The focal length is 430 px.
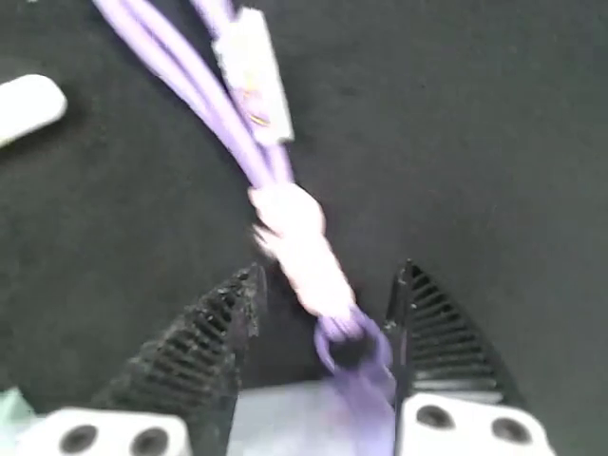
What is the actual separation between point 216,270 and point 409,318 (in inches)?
2.96

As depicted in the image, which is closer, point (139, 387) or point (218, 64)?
point (139, 387)

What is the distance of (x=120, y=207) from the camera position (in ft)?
0.46

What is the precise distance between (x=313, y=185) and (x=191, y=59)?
5.5 centimetres

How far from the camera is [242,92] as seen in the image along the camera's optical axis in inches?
5.11

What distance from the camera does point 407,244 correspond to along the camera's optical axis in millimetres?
161

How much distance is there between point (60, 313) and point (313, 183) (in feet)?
0.31

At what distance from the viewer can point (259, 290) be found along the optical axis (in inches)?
4.93

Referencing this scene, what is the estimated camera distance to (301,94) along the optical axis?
0.470 ft

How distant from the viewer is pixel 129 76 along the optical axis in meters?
0.14

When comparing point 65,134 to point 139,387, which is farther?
point 65,134

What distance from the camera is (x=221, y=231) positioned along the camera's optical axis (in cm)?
14.9

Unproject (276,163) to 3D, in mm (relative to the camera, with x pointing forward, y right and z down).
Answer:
(139, -11, -21)

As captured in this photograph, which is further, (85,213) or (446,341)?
(85,213)

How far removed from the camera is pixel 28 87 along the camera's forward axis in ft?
0.41

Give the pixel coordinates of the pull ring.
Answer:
(351, 344)

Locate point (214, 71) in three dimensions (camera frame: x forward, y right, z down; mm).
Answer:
(138, -31, -50)

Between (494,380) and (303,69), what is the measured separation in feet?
0.35
